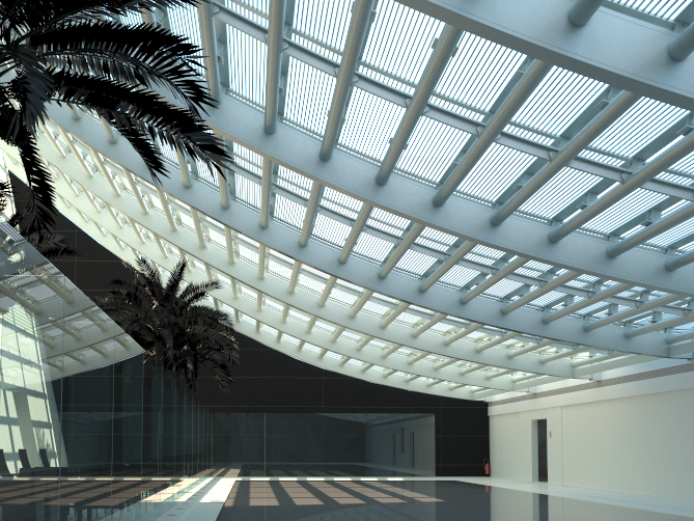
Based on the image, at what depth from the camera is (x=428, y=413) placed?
38658mm

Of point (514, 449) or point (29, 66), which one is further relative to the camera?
point (514, 449)

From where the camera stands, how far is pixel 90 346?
881 centimetres

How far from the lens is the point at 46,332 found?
271 inches

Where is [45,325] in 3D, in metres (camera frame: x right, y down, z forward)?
(-2.32, 0.50, 6.86)

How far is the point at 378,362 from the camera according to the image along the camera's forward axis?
32242 millimetres

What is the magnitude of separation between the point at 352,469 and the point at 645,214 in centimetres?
2510

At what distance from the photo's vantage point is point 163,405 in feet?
52.7

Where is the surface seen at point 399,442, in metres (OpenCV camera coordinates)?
(2.20, 7.53, 36.99)

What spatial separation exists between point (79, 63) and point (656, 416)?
18145 mm

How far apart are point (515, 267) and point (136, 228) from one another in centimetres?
1703

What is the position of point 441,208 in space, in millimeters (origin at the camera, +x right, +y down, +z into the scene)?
(1470, -794, 14474)

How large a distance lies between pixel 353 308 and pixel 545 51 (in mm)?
17080

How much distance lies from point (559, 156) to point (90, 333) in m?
6.05

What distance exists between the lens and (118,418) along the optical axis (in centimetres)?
1061

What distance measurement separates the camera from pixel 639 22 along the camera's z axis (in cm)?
863

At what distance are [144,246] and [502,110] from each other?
76.6 ft

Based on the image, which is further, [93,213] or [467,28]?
[93,213]

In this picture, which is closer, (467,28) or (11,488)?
(11,488)

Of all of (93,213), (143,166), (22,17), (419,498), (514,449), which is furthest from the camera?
(514,449)

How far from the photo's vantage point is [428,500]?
21168mm

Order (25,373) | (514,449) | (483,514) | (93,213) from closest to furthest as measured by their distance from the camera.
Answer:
(25,373)
(483,514)
(93,213)
(514,449)

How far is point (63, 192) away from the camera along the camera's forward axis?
106 ft
